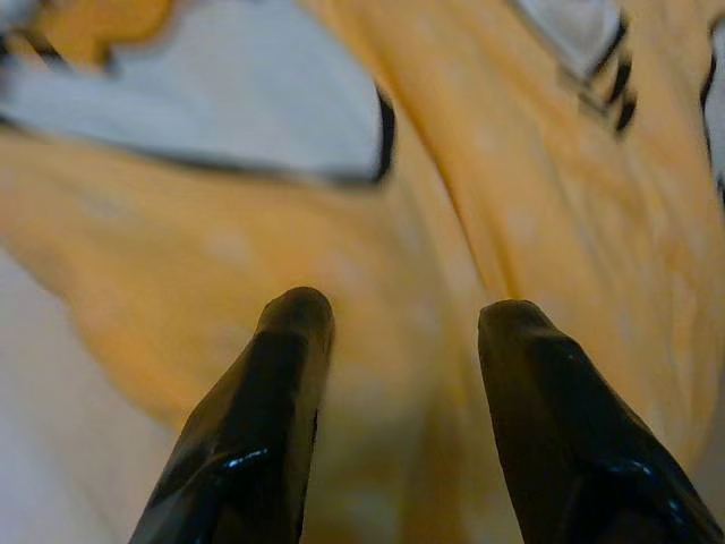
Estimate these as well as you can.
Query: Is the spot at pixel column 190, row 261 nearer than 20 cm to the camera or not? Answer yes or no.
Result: Yes
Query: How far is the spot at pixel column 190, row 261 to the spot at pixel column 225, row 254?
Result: 0.8 cm
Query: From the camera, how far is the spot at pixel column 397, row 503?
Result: 9.8 cm
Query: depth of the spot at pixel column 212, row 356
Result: 10.4 cm
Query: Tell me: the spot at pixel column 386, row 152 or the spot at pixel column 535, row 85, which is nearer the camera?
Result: The spot at pixel column 386, row 152
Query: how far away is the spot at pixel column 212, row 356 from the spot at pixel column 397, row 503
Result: 5.1 cm
